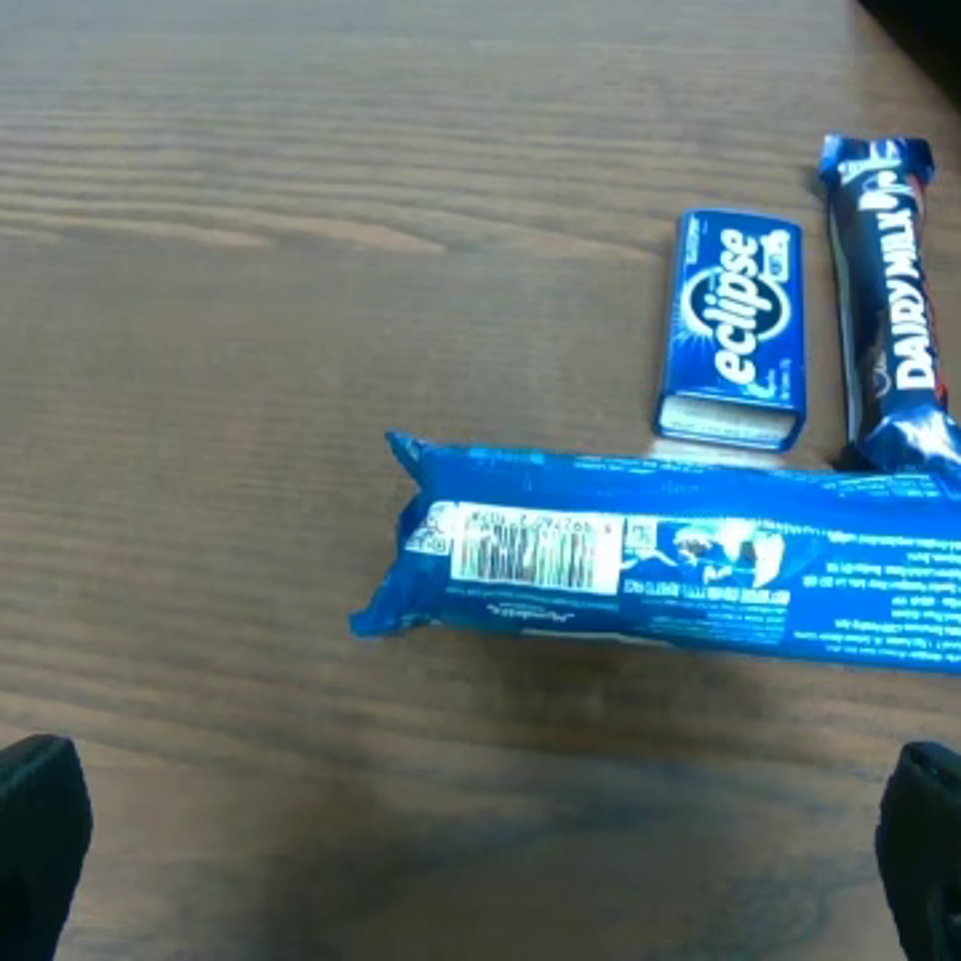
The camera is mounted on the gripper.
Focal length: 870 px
For a narrow frame that holds only half the photo, left or right, which half should go in so the long blue biscuit bar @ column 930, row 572 is included? right
To hide the small blue mint box @ column 732, row 385, which half of the photo should you cover, the left or right? right
Viewing the camera frame correctly, on which side of the gripper is the long blue biscuit bar, right or left? right
